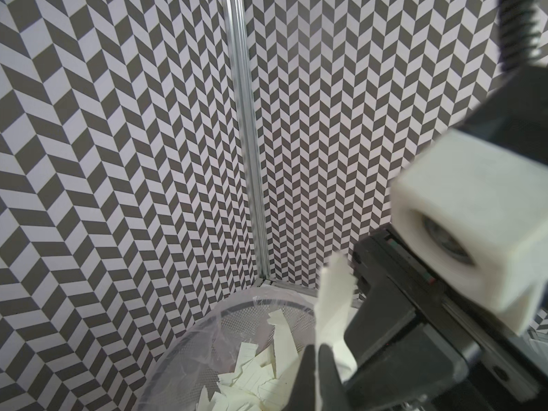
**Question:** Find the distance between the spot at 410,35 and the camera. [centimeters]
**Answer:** Looks like 41.1 centimeters.

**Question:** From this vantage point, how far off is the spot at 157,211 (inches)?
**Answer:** Looks like 16.5 inches.

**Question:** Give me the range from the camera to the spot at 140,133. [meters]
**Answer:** Depth: 0.378 meters.

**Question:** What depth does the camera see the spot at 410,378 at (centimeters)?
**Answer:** The depth is 7.4 centimeters.

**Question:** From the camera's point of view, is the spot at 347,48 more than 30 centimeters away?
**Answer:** yes

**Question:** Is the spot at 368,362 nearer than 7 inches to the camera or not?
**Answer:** yes

